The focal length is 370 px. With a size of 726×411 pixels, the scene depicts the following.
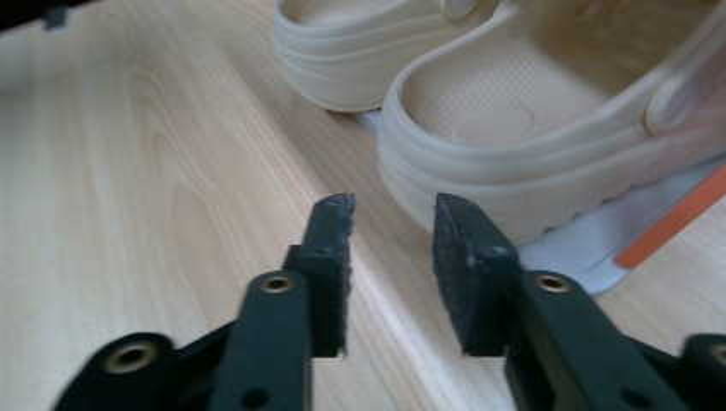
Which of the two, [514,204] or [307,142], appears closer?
[514,204]

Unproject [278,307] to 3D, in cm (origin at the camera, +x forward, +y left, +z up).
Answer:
(6.5, 1.5, -1.8)

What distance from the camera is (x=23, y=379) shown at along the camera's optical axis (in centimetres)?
16.7

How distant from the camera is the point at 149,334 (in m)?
0.060

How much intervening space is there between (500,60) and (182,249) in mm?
189

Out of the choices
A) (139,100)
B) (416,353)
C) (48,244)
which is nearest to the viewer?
(416,353)

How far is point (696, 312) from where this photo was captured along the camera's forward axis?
0.498 feet

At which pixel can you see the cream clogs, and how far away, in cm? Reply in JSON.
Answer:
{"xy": [550, 144], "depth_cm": 12.7}

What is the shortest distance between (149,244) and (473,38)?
0.196 meters

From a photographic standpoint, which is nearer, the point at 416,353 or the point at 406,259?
the point at 416,353

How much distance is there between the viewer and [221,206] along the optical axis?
21.3 centimetres

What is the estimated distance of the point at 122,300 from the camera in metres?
0.185

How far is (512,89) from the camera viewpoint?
17.7cm

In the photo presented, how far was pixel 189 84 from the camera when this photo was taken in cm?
28.7

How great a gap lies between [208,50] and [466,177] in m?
0.276

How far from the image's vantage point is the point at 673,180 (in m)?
0.175

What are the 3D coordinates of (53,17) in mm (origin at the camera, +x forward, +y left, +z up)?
(385, 320, 195)

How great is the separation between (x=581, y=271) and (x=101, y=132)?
1.021 feet
